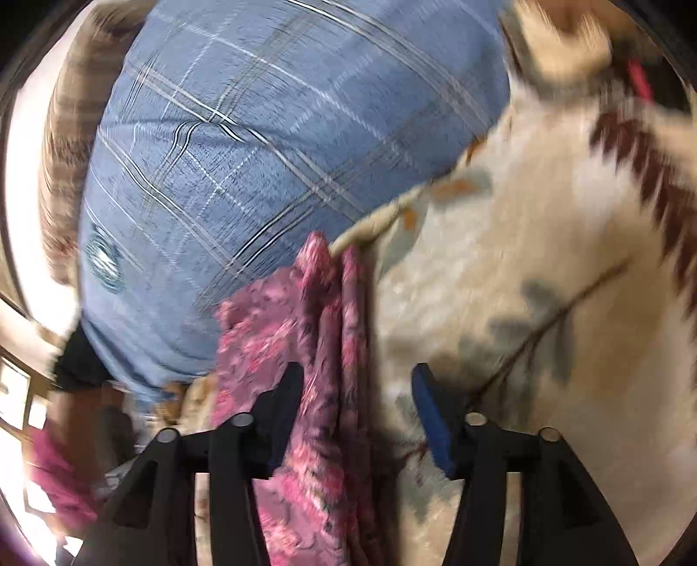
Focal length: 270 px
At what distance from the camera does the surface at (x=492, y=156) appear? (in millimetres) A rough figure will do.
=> Roughly 169 mm.
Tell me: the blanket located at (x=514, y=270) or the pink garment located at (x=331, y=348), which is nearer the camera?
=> The blanket.
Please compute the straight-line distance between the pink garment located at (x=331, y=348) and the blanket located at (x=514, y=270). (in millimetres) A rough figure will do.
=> Roughly 119 mm.
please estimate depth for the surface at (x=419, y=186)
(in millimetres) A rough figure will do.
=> Roughly 232 mm.
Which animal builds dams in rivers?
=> Beavers build dams in rivers.
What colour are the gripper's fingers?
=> The gripper's fingers are black.
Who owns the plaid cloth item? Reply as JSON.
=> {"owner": null, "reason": "can't tell from the photo"}
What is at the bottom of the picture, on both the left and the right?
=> Those are the fingers of a gripper.
